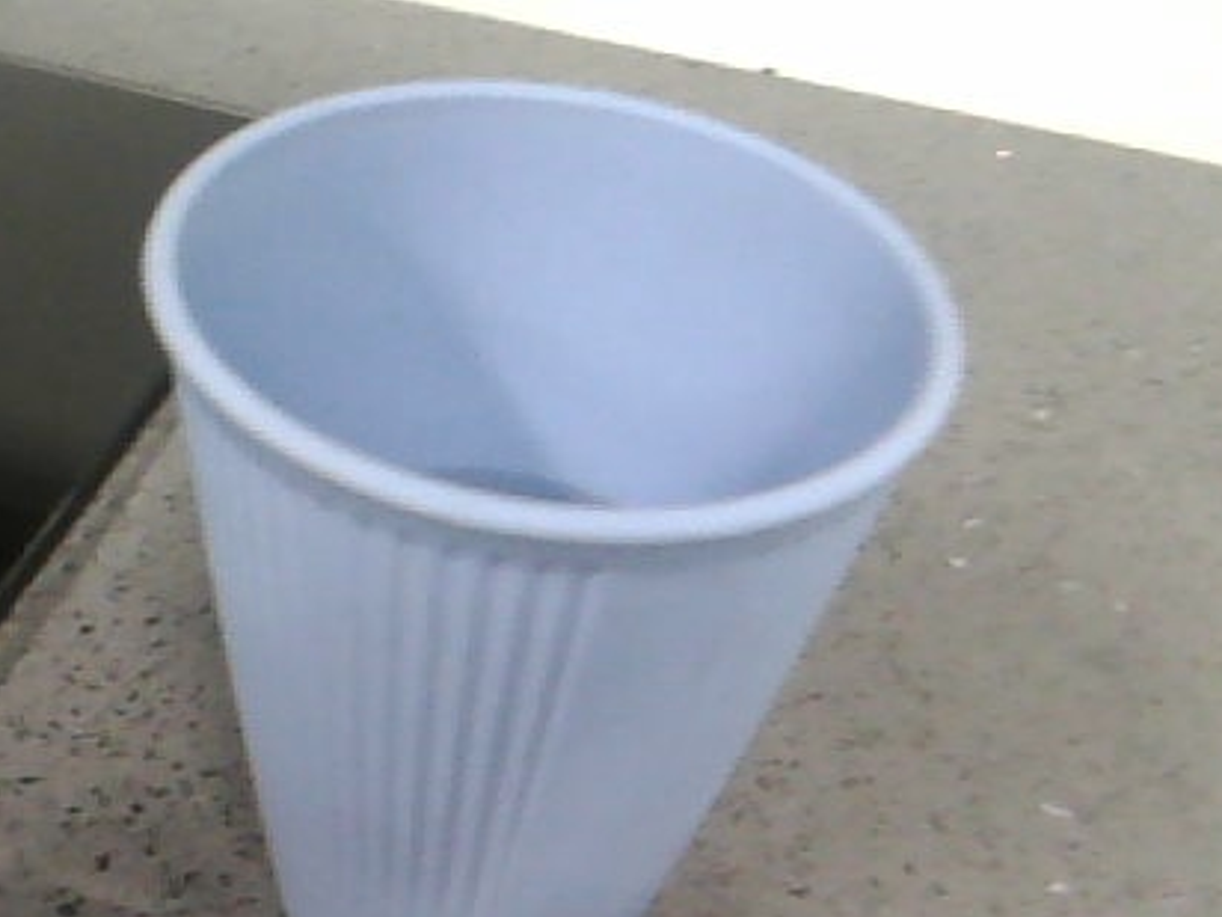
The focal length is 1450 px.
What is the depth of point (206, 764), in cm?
23.6
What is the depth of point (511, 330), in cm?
19.6
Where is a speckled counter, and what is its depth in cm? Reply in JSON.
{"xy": [1116, 592], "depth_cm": 28.5}
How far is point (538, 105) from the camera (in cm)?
17.8
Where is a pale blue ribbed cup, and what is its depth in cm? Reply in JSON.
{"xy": [550, 565], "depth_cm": 12.8}
